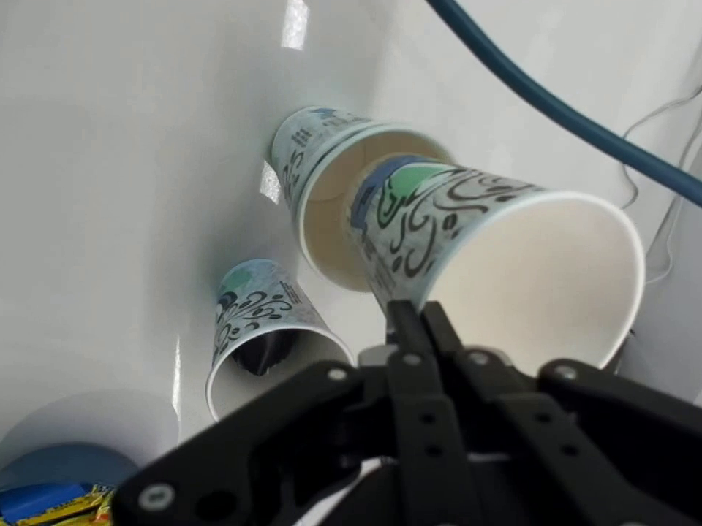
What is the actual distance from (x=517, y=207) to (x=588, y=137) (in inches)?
3.65

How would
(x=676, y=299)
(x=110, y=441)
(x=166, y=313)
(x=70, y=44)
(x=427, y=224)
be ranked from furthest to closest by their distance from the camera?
(x=676, y=299), (x=110, y=441), (x=166, y=313), (x=70, y=44), (x=427, y=224)

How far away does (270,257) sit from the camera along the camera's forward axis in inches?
15.57

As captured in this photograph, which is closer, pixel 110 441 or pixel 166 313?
pixel 166 313

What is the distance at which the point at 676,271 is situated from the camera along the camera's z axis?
1.597 feet

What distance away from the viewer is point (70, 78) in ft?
0.994

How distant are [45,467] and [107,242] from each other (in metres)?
0.168

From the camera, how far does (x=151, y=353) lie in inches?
15.93

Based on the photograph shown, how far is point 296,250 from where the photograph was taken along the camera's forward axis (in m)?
0.400

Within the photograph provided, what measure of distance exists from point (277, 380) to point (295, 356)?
2.1 cm

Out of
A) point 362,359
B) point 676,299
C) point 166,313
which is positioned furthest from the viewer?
point 676,299

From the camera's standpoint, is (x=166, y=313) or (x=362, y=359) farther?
(x=166, y=313)

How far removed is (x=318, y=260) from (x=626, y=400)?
0.173m

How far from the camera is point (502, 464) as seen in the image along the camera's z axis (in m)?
0.096

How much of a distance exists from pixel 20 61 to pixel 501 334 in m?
0.292

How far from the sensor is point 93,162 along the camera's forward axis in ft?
1.076

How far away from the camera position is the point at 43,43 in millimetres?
291

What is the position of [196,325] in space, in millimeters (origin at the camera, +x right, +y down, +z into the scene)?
(-119, 48, 404)

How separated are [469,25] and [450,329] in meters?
0.138

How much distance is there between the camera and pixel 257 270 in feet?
1.201

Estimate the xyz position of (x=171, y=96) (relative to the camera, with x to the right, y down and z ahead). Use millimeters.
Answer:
(-110, -102, 324)

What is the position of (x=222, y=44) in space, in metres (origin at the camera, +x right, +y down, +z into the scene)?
(-0.077, -0.131, 0.319)
